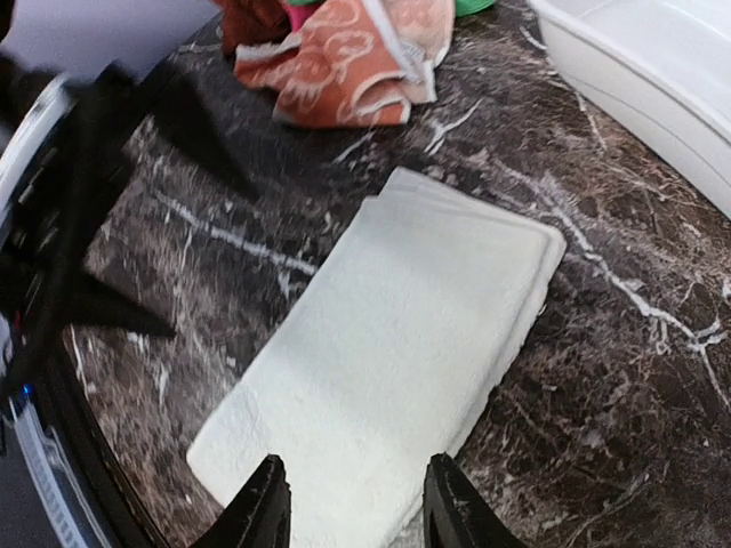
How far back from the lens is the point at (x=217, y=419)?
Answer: 8.5 in.
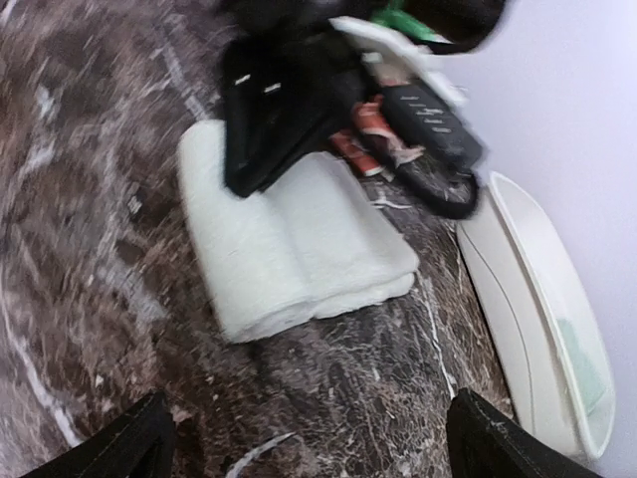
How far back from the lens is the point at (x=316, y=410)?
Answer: 6.8 in.
